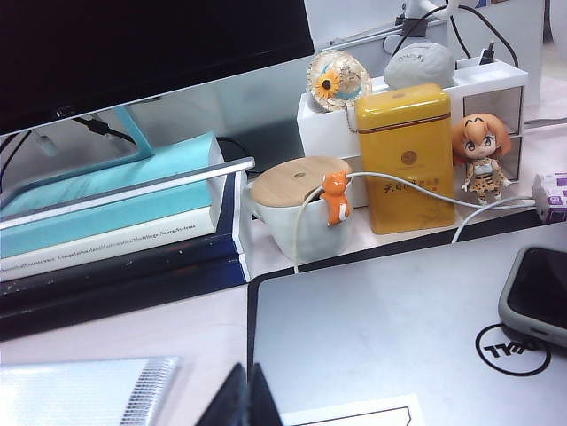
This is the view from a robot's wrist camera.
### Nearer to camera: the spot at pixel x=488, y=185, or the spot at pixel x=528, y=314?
the spot at pixel x=528, y=314

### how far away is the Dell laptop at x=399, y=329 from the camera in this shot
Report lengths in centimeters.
roughly 27.4 cm

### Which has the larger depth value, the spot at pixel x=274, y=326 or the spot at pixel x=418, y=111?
the spot at pixel x=418, y=111

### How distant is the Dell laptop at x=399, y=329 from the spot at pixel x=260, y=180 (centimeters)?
roughly 21.1 cm

